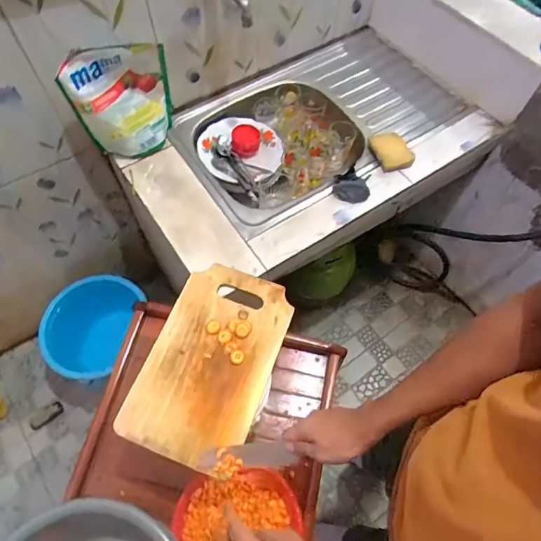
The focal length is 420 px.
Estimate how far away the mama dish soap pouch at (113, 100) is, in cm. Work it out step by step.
Edges: (55, 80), (167, 80)
Real size ≈ 22.7 cm
Size in pixels = 167 - 55 = 112 px
Depth = focal length · real size / size in pixels = 420 · 22.7 / 112 = 85.1 cm
